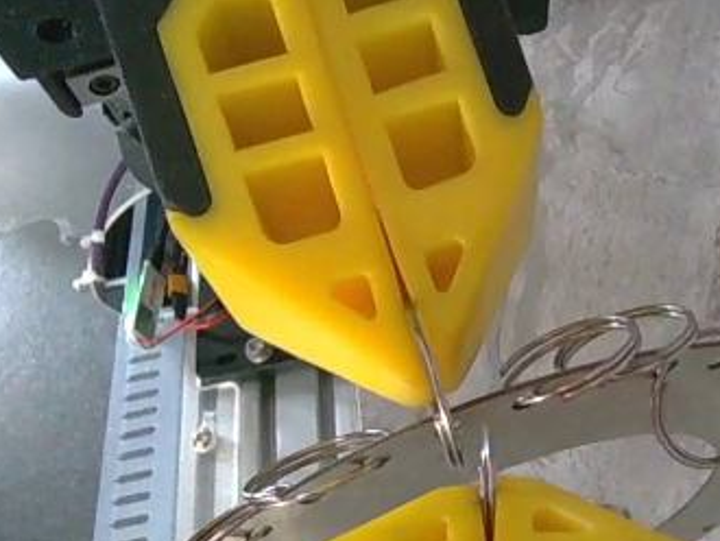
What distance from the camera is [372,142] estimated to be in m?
0.11

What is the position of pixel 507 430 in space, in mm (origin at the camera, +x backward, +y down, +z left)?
(-129, 24, -22)

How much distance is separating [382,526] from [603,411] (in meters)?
0.06

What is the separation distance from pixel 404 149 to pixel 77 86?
8.3 centimetres

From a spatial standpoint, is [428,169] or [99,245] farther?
[99,245]

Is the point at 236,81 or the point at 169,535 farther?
the point at 169,535

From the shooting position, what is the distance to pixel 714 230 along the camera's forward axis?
42.3 cm

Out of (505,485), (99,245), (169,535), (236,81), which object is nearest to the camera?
(505,485)

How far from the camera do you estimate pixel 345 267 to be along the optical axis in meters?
0.11

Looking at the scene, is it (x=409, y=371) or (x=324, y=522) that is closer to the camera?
(x=409, y=371)

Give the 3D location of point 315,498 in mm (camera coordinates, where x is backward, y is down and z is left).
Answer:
(-131, 33, 6)

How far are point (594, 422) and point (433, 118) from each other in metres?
0.06

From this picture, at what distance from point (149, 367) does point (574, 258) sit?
0.23 meters

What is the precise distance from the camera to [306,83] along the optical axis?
111mm

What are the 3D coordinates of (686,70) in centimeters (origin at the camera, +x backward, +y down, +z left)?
(-48.7, -12.0, -19.7)

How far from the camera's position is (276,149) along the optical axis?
110mm

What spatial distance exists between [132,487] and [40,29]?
0.33 meters

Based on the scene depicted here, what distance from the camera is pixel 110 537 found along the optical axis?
1.396 feet

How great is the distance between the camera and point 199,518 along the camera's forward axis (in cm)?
41.7

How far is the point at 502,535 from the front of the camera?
0.08 meters

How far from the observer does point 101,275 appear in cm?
51.6

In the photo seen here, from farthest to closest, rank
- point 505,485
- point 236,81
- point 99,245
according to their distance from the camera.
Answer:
point 99,245
point 236,81
point 505,485
